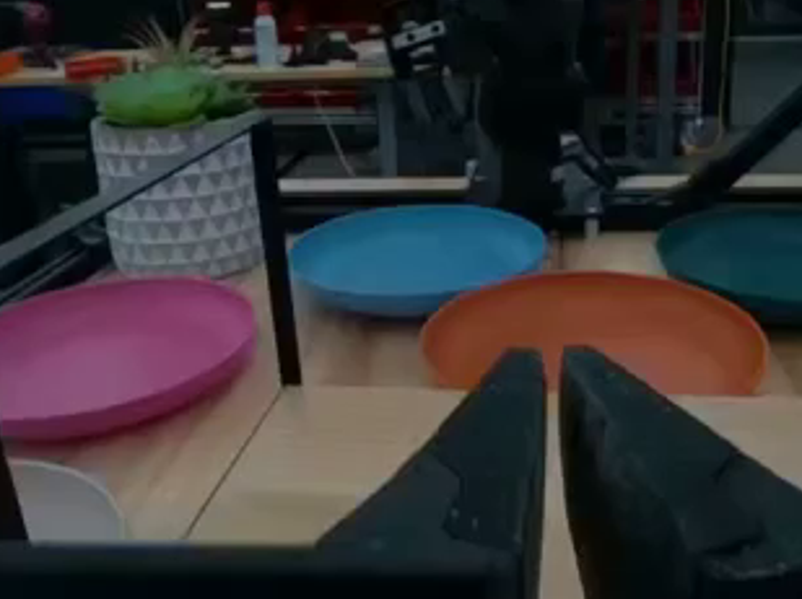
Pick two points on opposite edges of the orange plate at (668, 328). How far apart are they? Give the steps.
Actual size ≈ 20.6 cm
Edge pixels: (424, 327), (764, 336)
Size in pixels = √((764 − 424)² + (336 − 327)²) = 340 px
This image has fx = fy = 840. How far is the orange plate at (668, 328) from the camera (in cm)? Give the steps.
Distance from the camera = focal length × actual size ÷ size in pixels = 840 × 20.6 ÷ 340 = 50.9 cm
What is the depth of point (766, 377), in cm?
49.7
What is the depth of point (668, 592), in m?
0.07
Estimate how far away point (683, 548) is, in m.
0.06
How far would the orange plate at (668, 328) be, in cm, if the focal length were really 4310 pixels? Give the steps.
Distance from the camera = focal length × actual size ÷ size in pixels = 4310 × 20.6 ÷ 340 = 261.1 cm
